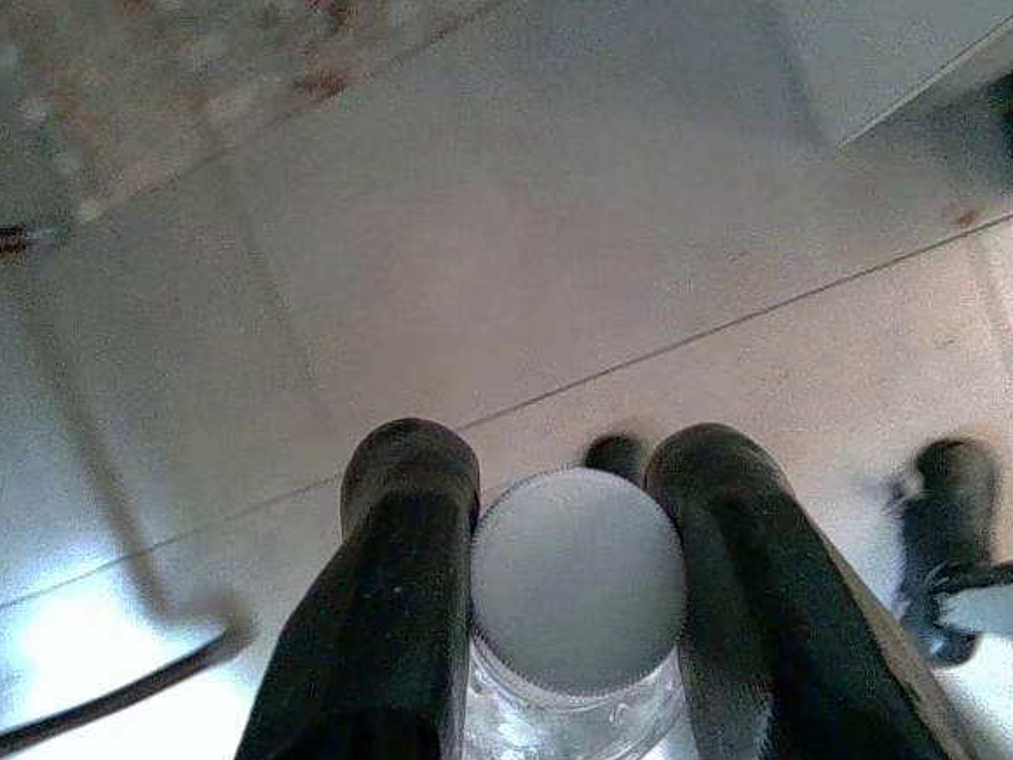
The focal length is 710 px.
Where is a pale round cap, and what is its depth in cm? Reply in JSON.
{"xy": [577, 567], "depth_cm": 8.0}
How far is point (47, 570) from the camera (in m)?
0.716
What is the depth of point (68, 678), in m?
0.733
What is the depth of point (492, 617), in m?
0.081
